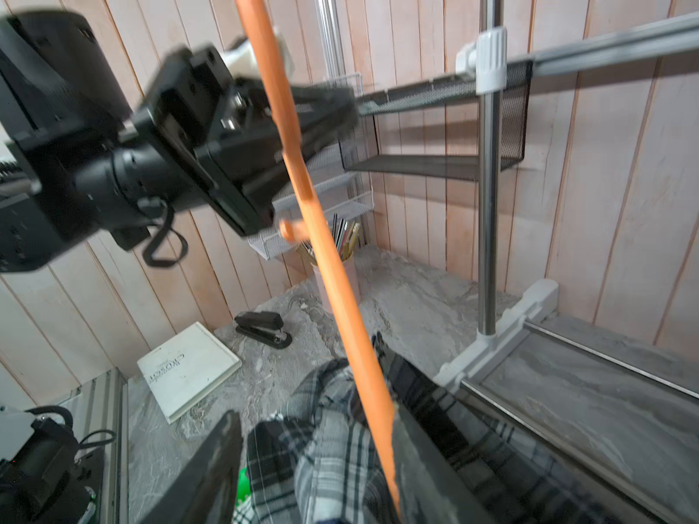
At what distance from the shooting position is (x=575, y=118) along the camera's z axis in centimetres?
46.8

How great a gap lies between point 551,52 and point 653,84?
118 millimetres

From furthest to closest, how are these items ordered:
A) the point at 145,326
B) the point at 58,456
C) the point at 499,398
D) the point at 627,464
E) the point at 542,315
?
the point at 145,326
the point at 542,315
the point at 499,398
the point at 627,464
the point at 58,456

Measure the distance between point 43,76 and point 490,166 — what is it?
15.36 inches

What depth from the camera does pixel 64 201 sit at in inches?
6.99

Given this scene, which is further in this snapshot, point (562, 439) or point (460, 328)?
point (460, 328)

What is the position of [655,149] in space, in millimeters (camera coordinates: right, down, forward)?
(387, -134, 419)

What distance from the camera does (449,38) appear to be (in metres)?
0.57

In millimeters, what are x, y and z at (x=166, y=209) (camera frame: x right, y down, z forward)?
(-124, -33, 186)

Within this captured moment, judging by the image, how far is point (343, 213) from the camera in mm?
764

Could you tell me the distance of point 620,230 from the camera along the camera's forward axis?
47.7 centimetres

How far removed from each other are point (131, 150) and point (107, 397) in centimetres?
61.7

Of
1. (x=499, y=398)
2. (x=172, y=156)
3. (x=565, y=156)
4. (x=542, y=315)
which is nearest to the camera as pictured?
(x=172, y=156)

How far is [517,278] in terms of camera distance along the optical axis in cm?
63.3

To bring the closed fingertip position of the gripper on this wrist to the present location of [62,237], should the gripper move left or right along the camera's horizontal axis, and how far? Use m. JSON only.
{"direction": "left", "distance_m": 0.185}

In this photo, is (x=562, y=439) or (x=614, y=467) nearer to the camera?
(x=614, y=467)

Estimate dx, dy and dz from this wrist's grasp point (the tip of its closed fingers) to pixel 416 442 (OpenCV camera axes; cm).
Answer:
(2.7, -0.6, -1.6)

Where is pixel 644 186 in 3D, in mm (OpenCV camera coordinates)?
(392, -95, 440)

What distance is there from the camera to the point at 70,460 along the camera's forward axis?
0.32 m

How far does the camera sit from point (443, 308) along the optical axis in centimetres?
61.7

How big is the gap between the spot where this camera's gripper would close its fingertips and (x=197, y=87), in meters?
0.16

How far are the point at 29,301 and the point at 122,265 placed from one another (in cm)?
16.8

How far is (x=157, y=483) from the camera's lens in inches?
15.64

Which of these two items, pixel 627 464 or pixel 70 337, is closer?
pixel 627 464

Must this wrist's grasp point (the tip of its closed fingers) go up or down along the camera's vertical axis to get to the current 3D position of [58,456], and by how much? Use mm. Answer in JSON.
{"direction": "down", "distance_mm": 161}

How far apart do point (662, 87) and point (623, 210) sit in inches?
5.72

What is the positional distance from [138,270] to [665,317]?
935mm
